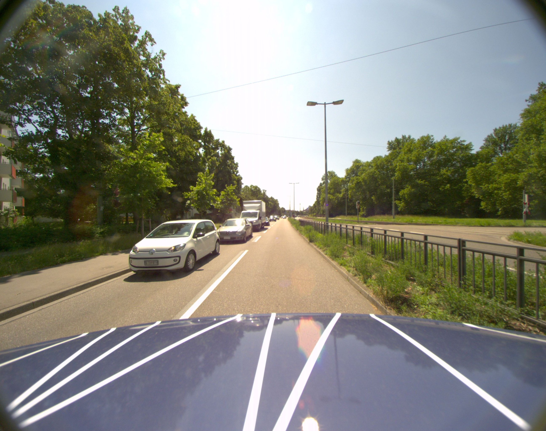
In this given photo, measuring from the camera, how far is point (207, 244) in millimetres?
6707

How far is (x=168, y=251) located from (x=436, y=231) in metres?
19.8

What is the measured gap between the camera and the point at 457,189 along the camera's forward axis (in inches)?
1776

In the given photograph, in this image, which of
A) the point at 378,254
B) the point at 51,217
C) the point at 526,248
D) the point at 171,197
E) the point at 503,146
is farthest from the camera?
the point at 503,146

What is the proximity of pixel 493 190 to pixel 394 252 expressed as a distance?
4553 centimetres

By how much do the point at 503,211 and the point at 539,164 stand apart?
15.1 meters

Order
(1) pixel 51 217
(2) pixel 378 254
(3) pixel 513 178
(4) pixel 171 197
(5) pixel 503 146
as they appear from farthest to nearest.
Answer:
(5) pixel 503 146, (1) pixel 51 217, (3) pixel 513 178, (4) pixel 171 197, (2) pixel 378 254

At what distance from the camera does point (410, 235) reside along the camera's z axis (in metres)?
14.4

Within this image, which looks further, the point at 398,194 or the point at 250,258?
the point at 398,194

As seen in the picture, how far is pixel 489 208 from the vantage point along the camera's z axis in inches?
1499

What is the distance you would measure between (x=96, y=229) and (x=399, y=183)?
69.5 m

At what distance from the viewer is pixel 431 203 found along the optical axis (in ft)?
165

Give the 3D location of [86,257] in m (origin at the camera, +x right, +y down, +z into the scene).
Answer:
(-6.96, 1.48, 7.10)

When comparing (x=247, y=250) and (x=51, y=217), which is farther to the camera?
(x=51, y=217)

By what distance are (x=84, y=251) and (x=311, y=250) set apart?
899 centimetres

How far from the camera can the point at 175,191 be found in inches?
1007

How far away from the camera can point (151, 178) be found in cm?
1037

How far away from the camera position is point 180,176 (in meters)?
23.2

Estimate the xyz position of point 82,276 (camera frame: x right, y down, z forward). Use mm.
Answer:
(-5264, 1621, 5275)

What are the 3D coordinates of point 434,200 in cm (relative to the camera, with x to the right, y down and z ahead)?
(4734, -492, 5644)

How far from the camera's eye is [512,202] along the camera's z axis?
3599 cm

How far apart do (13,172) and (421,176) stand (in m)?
76.4

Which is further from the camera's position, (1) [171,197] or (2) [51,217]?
(2) [51,217]
